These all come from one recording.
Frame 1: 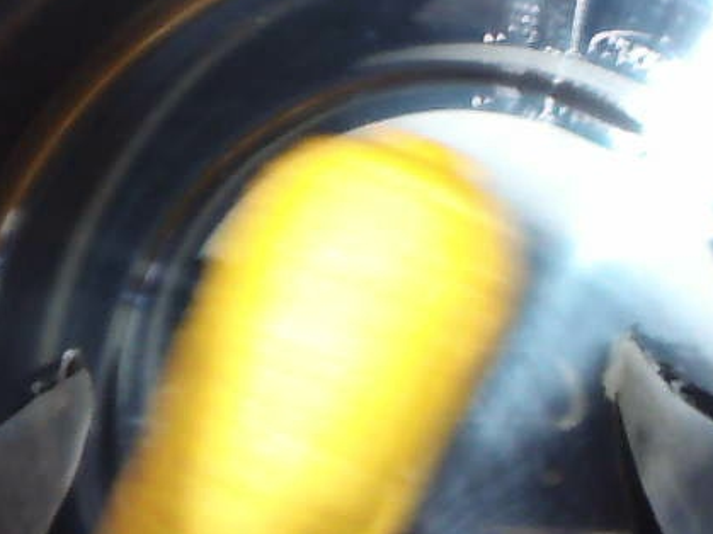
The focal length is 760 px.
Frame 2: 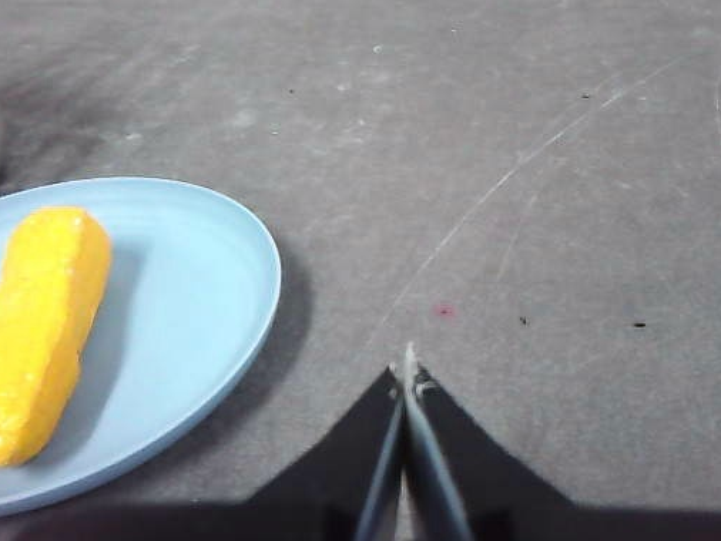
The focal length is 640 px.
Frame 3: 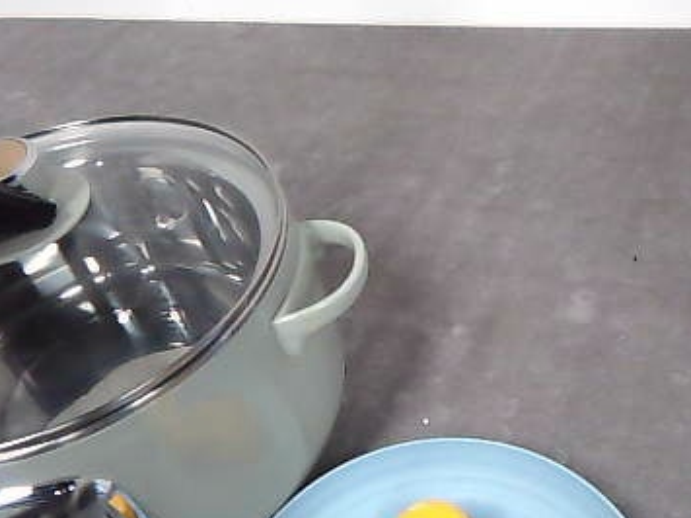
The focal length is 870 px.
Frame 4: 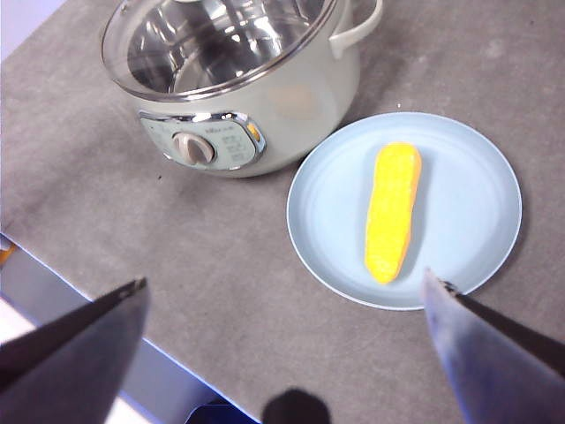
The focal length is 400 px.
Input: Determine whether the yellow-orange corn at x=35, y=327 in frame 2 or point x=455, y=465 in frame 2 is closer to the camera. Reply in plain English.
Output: Point x=455, y=465 in frame 2 is the nearer one.
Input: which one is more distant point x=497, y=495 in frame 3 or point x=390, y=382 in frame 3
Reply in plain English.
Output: Farther: point x=390, y=382 in frame 3
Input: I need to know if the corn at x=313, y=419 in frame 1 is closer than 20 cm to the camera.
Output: Yes
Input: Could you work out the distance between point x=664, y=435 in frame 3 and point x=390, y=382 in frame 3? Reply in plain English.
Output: About 15.7 cm, straight-line.
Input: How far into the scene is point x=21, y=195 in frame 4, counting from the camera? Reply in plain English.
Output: Somewhere near 52.1 cm.
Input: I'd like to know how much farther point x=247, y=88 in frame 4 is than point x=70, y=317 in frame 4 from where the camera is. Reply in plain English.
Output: Around 22.6 cm, I think.
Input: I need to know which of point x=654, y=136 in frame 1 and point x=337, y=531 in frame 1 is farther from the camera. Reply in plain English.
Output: Point x=654, y=136 in frame 1 is the farther one.
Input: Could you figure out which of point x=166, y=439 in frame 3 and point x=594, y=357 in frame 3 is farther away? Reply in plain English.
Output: Looks like point x=594, y=357 in frame 3.
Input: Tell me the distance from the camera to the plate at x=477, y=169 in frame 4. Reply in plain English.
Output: About 36.7 cm.
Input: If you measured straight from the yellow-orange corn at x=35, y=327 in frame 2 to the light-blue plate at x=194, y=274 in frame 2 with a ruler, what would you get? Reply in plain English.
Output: They're about 8.3 cm apart.
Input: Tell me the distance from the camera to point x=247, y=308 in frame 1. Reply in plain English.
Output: 12.3 cm from the camera.
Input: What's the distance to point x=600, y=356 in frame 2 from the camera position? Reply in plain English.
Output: It's roughly 27.0 cm from the lens.
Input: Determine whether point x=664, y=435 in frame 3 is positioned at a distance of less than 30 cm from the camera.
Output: No
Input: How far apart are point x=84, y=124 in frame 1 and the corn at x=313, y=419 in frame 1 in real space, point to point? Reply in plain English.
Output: About 7.5 cm.
